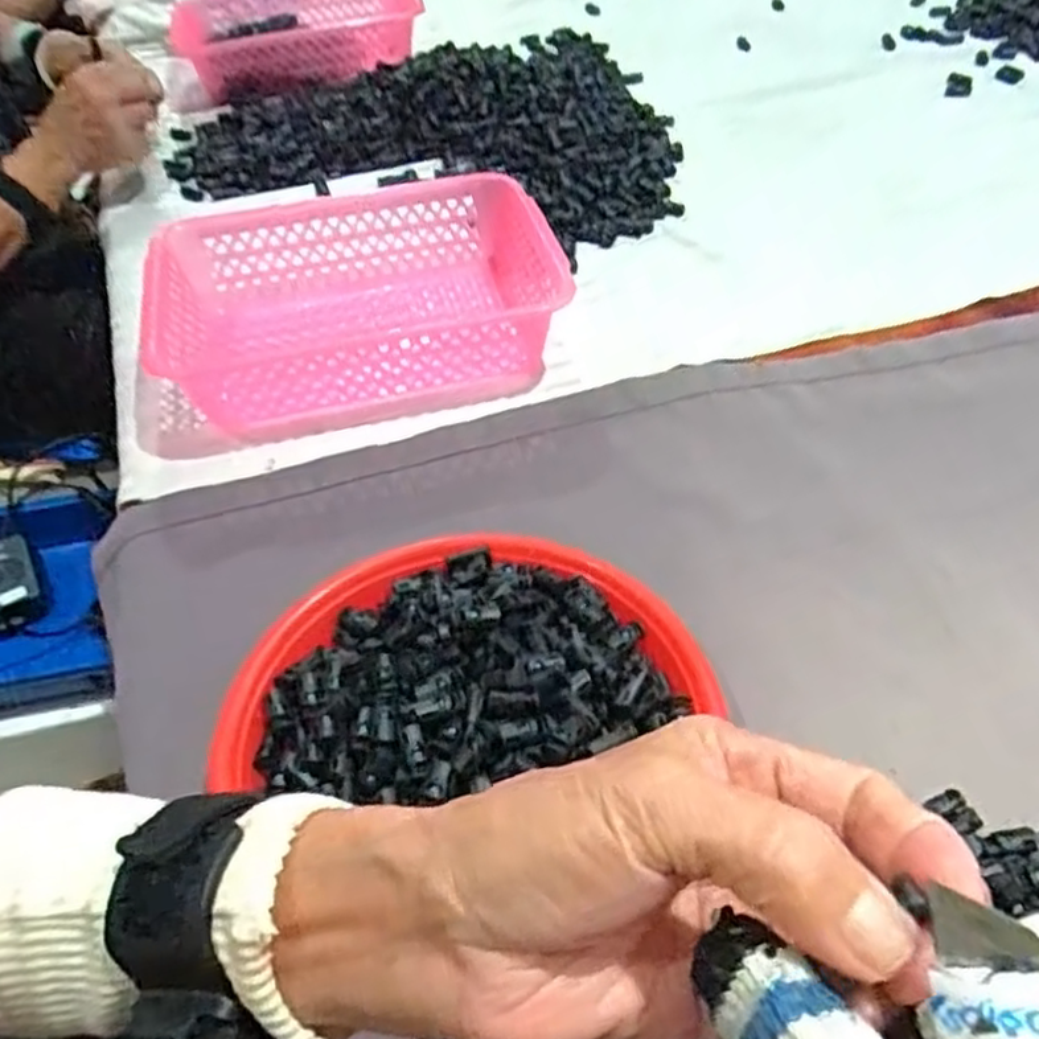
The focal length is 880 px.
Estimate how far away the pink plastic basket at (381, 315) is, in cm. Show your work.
Opposite edges: (138, 354), (571, 270)
Real size ≈ 35.8 cm
Size in the image = √((571 − 138)² + (354 − 270)²) = 441 px
Depth = focal length × real size ÷ size in the image = 880 × 35.8 ÷ 441 = 71.4 cm
